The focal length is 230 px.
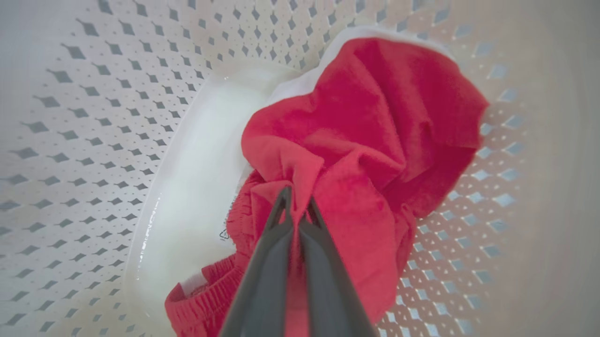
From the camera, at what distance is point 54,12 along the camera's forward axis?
90 millimetres

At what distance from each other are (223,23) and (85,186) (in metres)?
0.14

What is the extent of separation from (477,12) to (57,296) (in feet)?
0.91

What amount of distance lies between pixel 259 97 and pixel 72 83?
14.1 centimetres

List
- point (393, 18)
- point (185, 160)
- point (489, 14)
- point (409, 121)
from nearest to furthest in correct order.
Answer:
point (489, 14), point (393, 18), point (409, 121), point (185, 160)

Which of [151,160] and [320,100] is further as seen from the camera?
[151,160]

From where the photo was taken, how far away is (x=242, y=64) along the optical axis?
0.19 meters

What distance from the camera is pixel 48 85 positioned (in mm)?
101

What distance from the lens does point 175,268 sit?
214mm

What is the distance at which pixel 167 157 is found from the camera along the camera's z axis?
0.668 ft

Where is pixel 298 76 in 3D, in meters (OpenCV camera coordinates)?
(-0.001, -0.069, 0.184)

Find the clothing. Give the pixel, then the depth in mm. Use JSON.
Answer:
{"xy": [375, 140], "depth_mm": 146}

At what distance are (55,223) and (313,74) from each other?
7.48 inches

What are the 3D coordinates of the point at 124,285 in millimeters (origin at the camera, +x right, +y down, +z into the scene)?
(-151, 106, 190)

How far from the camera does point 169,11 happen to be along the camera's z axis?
130mm

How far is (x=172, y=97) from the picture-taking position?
0.588ft

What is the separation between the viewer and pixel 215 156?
0.23 meters

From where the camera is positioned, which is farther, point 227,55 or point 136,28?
point 227,55
